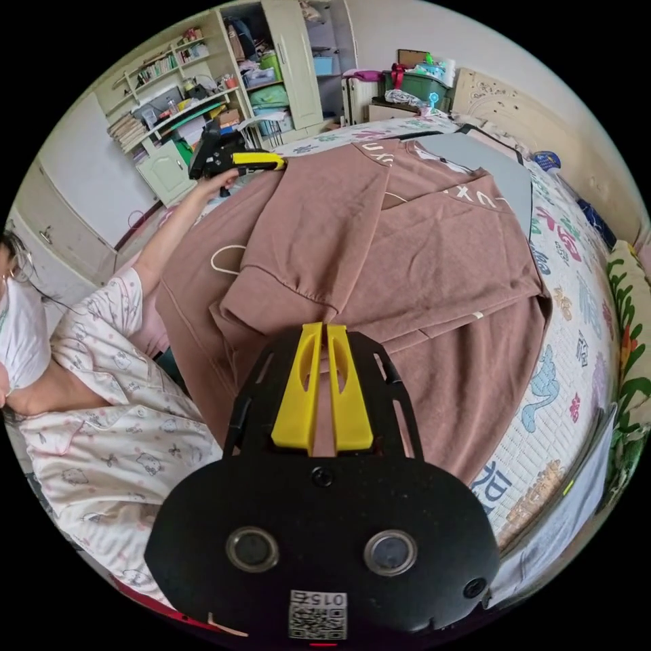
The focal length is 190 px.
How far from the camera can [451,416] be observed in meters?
0.205

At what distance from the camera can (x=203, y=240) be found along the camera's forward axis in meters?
0.399

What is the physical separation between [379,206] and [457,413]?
395 mm

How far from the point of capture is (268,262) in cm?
30.3

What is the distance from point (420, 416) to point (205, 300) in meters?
0.404

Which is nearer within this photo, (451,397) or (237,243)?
(451,397)

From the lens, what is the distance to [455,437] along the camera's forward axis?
0.195m

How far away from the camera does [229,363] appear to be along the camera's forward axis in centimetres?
27.0

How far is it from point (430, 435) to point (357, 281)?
0.784 ft

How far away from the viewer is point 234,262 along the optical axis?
1.138 feet

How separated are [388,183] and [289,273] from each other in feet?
1.214

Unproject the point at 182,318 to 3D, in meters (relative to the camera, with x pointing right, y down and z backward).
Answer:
(-0.284, -0.028, -0.319)

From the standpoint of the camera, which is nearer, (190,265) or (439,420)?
(439,420)

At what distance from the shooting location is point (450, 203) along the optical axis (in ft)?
1.082

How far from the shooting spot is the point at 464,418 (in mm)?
199

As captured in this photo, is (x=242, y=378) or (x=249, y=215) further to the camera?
(x=249, y=215)

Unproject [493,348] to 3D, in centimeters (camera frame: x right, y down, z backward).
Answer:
(25.5, 2.4, -22.6)

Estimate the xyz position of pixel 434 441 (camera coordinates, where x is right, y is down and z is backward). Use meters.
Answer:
(0.138, 0.139, -0.199)

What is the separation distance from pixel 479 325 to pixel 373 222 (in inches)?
10.10

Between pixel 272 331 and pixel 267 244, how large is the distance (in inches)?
7.05

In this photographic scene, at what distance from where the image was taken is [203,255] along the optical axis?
376 mm
